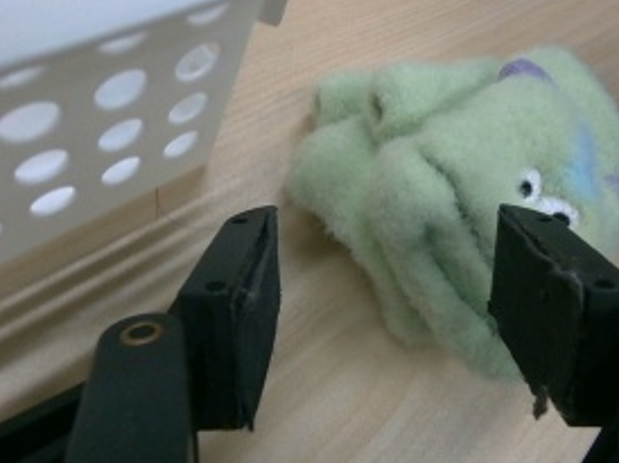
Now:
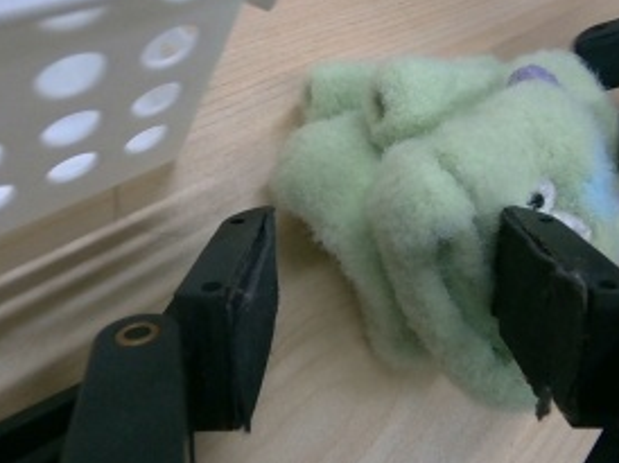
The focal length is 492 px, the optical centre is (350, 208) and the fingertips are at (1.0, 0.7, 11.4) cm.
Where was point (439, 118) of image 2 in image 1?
[430, 115]
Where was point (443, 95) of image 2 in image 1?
[436, 95]
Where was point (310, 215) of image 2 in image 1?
[321, 210]
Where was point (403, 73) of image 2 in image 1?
[396, 77]
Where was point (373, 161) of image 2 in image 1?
[374, 158]
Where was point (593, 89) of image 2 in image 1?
[584, 79]
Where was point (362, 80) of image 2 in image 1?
[364, 86]
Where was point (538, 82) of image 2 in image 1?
[523, 76]
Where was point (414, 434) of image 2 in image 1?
[434, 399]
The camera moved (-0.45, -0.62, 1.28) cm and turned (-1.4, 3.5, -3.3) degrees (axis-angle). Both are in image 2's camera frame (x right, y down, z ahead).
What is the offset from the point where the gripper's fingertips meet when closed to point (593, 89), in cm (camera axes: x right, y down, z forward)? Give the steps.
In image 1: (584, 79)
Lens distortion: small
With the camera's turn undone = (584, 79) rotated by (1.4, -3.5, 3.3) degrees = (557, 82)
Parallax in x = 557 - 593 = -36 px
Pixels from centre = 557 - 350 = 207 px
Depth = (focal length * move right - pixels from centre * move ahead) / parallax = (492 * (-0.45) - 207 * 1.28) / (-36) = (-221.4 - 264.96) / (-36) = -486.36 / (-36) = 13.5 cm
Right of the camera = (x - centre x) * depth / focal length = (593 - 350) * 13.5 / 492 = 6.7 cm
Down from the camera = (y - centre y) * depth / focal length = (89 - 208) * 13.5 / 492 = -3.3 cm
Offset = (right, down, depth) - fingertips = (6.7, -3.3, 13.5) - (1.0, 0.7, 11.4) = (5.7, -4.0, 2.1) cm
If I closed now, would that point be between the fingertips? no
